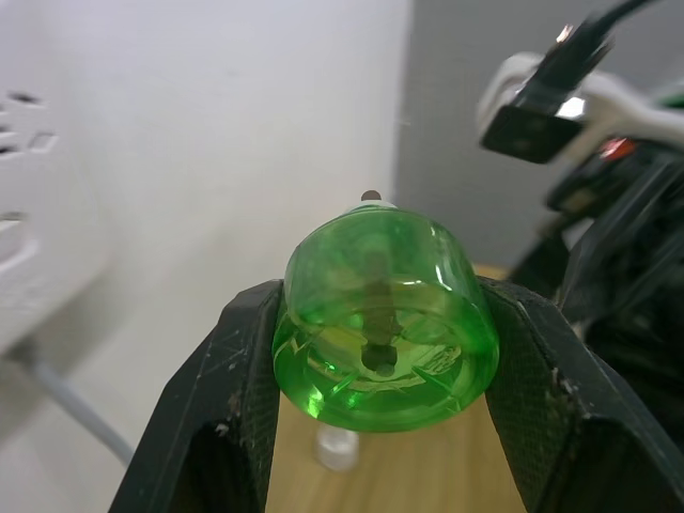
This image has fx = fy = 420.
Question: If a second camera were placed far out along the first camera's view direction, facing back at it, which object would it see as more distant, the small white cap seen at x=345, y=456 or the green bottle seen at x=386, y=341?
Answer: the green bottle

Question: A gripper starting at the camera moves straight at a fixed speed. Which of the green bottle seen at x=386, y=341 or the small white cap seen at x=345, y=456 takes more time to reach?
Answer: the small white cap

